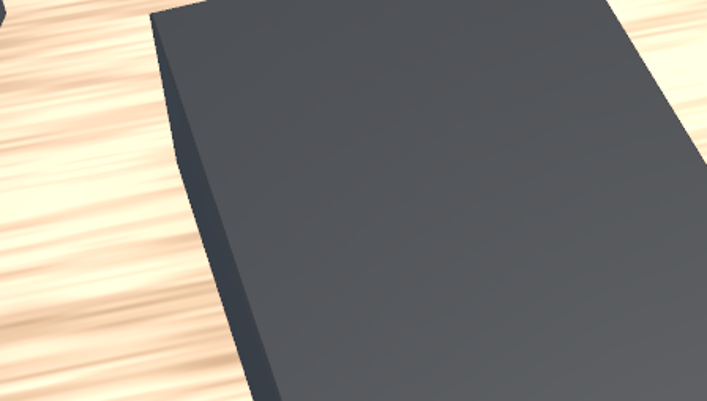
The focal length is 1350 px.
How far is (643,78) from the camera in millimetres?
373

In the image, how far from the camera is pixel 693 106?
0.46 m

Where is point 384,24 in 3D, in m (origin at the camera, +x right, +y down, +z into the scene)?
(0.009, -0.050, 0.386)

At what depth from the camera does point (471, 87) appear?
371 millimetres

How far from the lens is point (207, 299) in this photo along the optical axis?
1.358 feet

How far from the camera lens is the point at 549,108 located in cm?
36.6

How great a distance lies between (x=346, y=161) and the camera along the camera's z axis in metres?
0.36

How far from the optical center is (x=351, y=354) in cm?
32.1

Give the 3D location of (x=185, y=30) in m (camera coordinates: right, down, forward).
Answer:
(-0.048, -0.048, 0.385)

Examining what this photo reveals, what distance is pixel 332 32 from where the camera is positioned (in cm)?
38.4

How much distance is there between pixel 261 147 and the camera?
359mm
